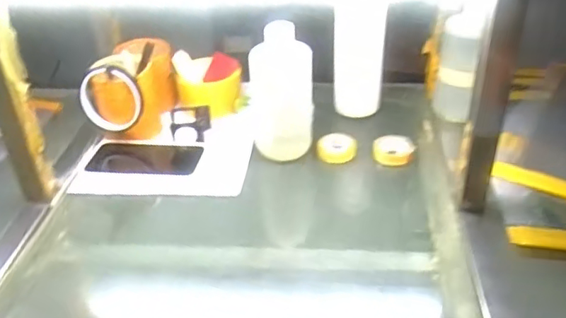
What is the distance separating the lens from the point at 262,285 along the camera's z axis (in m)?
0.55

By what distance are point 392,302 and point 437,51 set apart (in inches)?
16.01

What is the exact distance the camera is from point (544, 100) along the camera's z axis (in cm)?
82.0

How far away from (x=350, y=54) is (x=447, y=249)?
0.32 meters

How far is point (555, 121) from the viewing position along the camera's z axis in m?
0.78

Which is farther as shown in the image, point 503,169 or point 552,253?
point 503,169

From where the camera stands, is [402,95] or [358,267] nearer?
[358,267]

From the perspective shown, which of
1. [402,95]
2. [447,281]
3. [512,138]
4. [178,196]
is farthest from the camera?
[402,95]

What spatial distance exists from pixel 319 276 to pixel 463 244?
0.516 feet

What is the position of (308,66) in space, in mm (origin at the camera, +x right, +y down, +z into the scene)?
(31, -111, 671)

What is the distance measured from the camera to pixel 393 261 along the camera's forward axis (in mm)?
577

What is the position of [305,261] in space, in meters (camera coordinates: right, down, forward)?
(0.023, 0.106, 0.574)

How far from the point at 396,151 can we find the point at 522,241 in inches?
7.44

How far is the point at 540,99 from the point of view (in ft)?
2.69

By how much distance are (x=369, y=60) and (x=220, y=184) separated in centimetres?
27.7

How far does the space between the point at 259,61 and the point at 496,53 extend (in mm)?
272

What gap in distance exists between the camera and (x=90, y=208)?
0.66 m

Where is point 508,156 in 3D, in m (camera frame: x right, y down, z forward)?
(0.289, -0.003, 0.717)

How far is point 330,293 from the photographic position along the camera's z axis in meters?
0.55

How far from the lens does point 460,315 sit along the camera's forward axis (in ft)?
1.70

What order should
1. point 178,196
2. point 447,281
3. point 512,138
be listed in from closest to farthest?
1. point 447,281
2. point 178,196
3. point 512,138

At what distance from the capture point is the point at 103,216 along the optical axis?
2.135 feet

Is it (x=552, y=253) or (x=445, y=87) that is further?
(x=445, y=87)
